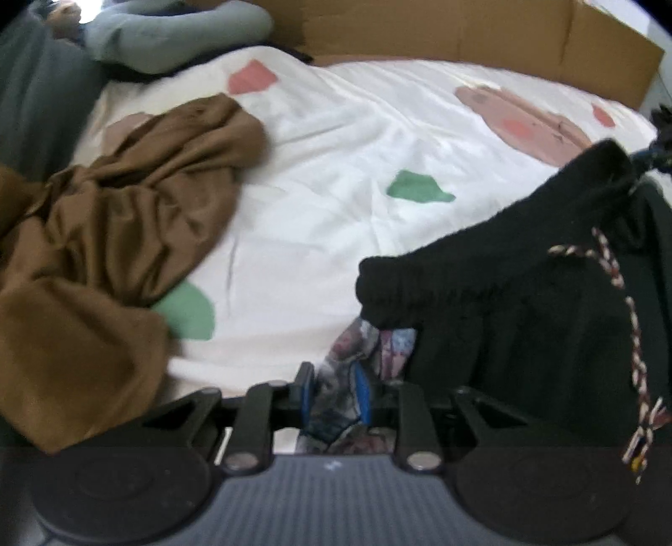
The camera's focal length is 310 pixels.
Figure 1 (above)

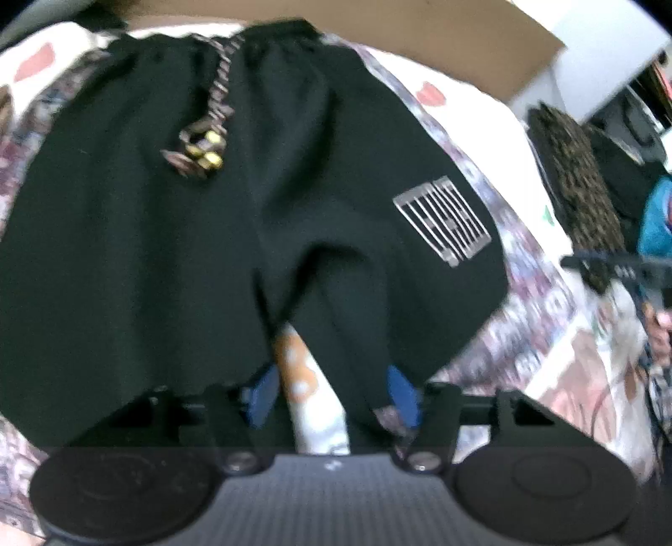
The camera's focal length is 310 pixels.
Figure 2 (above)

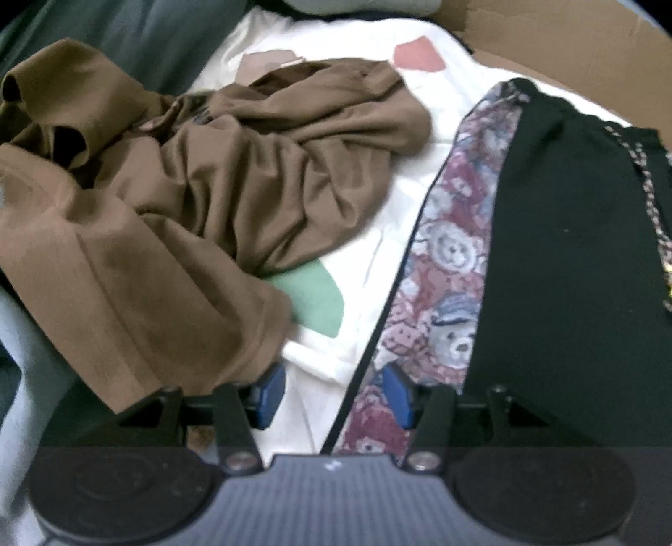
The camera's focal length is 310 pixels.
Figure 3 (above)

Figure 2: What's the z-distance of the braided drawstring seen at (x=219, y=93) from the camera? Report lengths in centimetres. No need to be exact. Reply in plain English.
The z-distance from the camera to the braided drawstring seen at (x=219, y=93) is 24 centimeters.
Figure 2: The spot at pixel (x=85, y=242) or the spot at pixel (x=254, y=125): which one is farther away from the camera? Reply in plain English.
Ranking the spot at pixel (x=85, y=242) and the spot at pixel (x=254, y=125) by depth, the farther comes out as the spot at pixel (x=254, y=125).
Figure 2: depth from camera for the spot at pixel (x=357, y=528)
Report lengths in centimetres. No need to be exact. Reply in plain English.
The estimated depth of the spot at pixel (x=357, y=528) from the camera is 4 centimeters.
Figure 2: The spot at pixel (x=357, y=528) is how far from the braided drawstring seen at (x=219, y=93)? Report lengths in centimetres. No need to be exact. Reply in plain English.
Between the braided drawstring seen at (x=219, y=93) and the spot at pixel (x=357, y=528), the distance is 34 centimeters.
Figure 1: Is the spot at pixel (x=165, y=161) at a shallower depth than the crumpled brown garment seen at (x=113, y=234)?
no
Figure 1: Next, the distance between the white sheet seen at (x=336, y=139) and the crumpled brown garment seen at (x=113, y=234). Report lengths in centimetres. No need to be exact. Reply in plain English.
From the white sheet seen at (x=336, y=139) to the crumpled brown garment seen at (x=113, y=234) it is 22 centimeters.
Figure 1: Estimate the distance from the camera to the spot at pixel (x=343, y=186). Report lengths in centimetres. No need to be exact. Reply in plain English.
Relative to the camera, the spot at pixel (x=343, y=186) sits at a depth of 24 centimeters.
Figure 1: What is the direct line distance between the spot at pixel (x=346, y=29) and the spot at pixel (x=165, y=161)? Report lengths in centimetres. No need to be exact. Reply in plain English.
Between the spot at pixel (x=346, y=29) and the spot at pixel (x=165, y=161), the distance is 46 centimeters.
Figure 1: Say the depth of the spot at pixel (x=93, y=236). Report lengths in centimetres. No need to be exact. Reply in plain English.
The distance between the lens and the spot at pixel (x=93, y=236) is 17 centimeters.
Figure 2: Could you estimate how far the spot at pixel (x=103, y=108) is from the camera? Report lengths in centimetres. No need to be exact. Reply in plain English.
The spot at pixel (x=103, y=108) has a depth from the camera of 20 centimeters.
